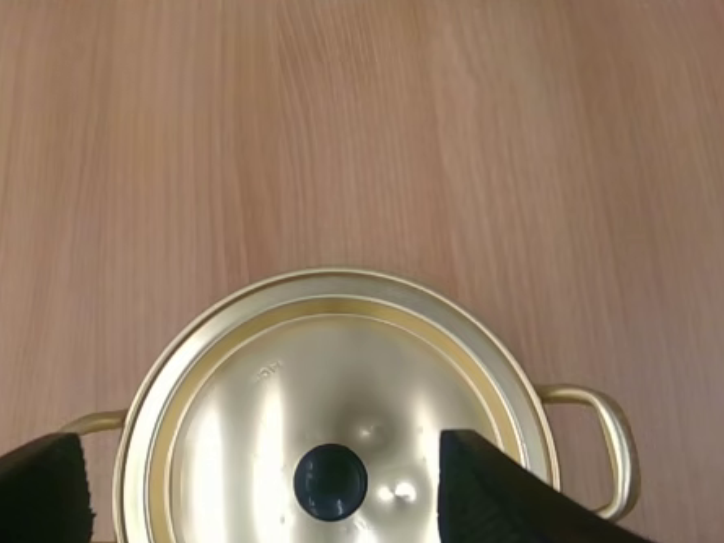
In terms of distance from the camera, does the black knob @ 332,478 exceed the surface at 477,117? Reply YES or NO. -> NO.
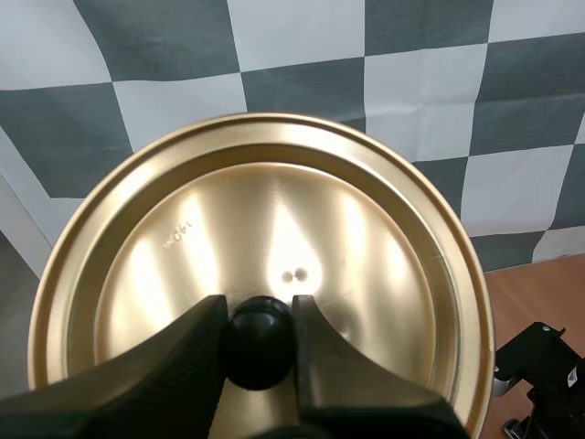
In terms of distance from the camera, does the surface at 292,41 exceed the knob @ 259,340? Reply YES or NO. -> YES.
